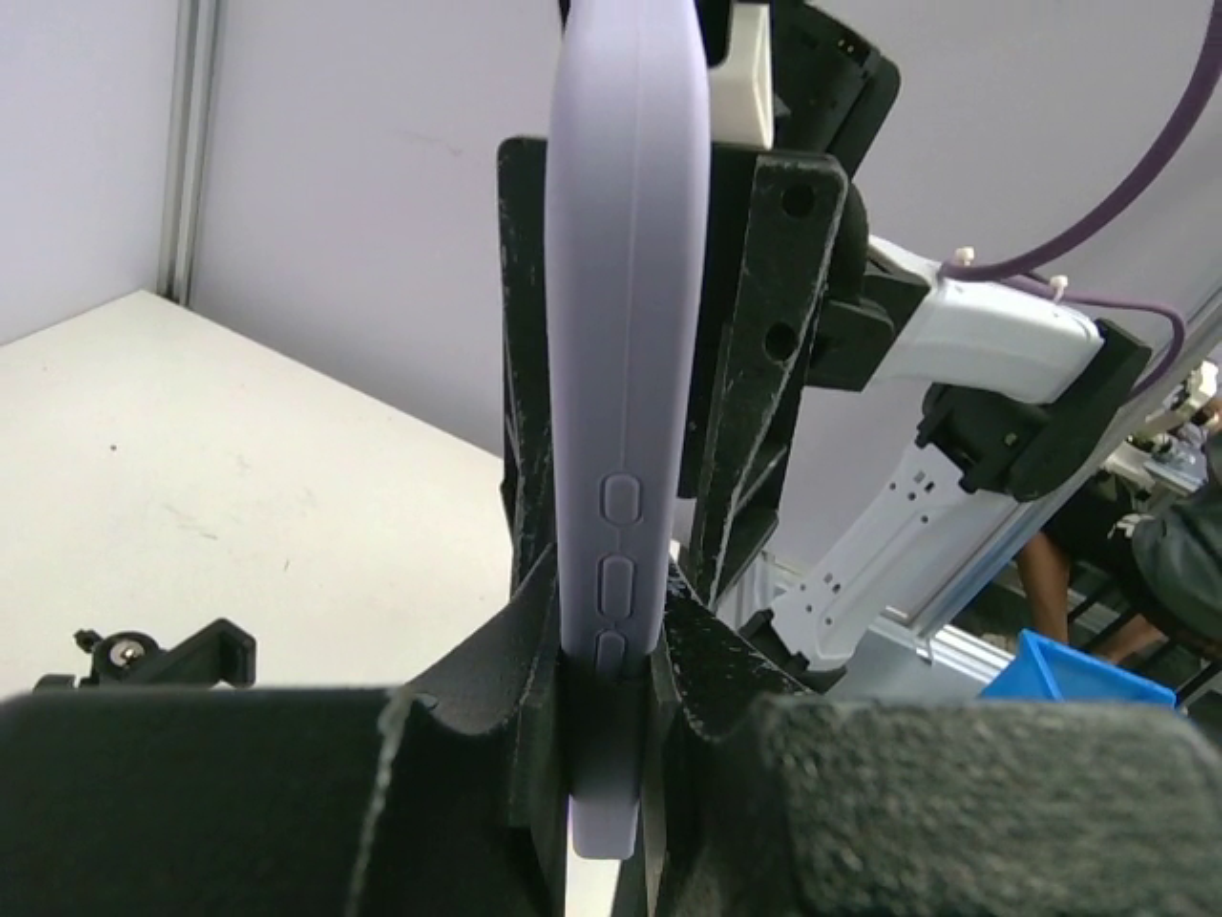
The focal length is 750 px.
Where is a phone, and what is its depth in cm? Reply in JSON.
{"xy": [631, 344], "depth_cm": 6.5}
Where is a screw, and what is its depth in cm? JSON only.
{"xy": [126, 654], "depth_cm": 34.6}
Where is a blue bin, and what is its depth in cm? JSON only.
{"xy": [1089, 669], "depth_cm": 86.8}
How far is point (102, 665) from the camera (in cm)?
34.0
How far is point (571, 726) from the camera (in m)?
0.100
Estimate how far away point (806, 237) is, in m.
0.180
